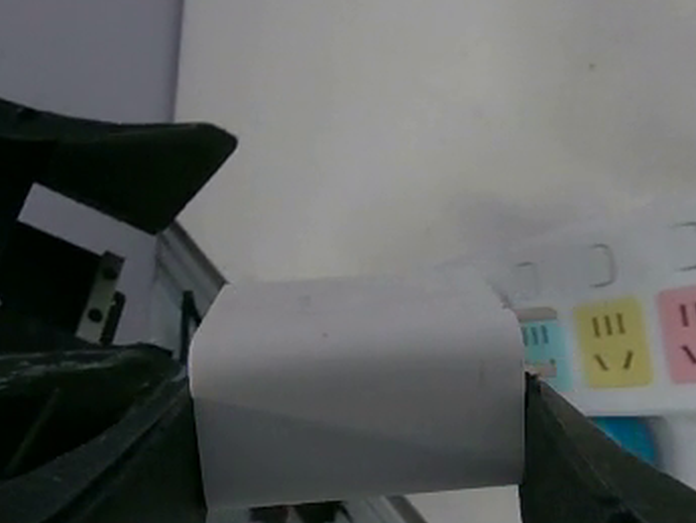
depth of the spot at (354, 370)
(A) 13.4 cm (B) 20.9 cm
(A) 13.4 cm
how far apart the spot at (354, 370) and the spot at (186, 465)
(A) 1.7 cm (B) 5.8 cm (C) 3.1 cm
(C) 3.1 cm
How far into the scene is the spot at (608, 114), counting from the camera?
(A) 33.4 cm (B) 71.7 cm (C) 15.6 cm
(A) 33.4 cm
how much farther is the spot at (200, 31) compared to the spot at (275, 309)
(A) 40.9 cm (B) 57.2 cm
(B) 57.2 cm
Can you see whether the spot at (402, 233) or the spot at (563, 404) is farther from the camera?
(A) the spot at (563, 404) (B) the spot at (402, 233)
(B) the spot at (402, 233)
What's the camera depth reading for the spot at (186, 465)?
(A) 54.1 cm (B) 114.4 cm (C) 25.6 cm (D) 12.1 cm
(D) 12.1 cm
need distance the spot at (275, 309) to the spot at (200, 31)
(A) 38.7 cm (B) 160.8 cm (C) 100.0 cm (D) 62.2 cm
(D) 62.2 cm
